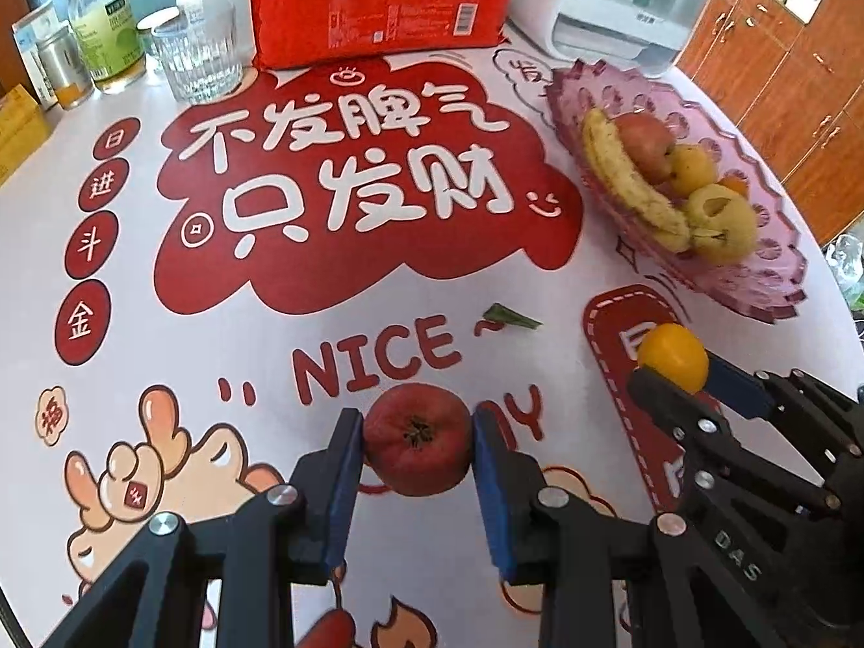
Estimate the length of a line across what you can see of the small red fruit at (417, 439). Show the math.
Physical span ≈ 3.3 cm
Edge pixels: (417, 383), (417, 496)
Span in pixels = 496 − 383 = 113 px
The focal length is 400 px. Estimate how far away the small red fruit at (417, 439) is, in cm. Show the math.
Distance = focal length × physical span ÷ span in pixels = 400 × 3.3 ÷ 113 = 11.7 cm
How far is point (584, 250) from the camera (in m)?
0.27
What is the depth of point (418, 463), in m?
0.10
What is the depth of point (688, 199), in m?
0.27
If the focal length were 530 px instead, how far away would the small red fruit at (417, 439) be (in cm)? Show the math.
Distance = focal length × physical span ÷ span in pixels = 530 × 3.3 ÷ 113 = 15.5 cm
